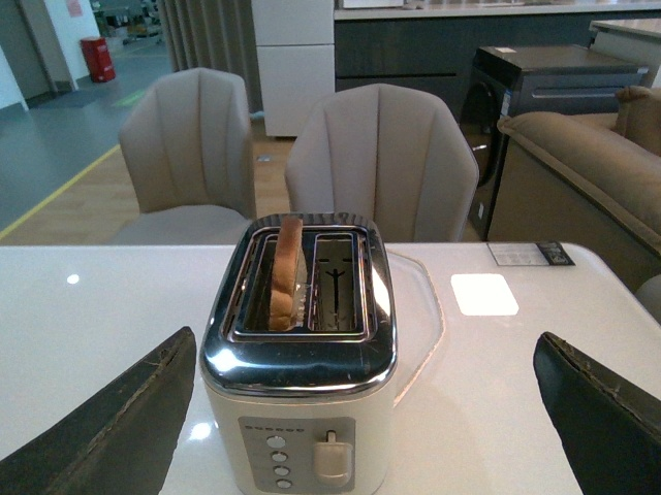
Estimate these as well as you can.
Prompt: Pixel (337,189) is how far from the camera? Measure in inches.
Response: It's about 45.3 in away.

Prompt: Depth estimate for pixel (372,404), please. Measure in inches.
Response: It's roughly 11.5 in from the lens.

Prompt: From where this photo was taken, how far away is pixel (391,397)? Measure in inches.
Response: It's roughly 12.5 in from the lens.

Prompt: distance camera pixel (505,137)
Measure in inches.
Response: I'd say 72.7 in.

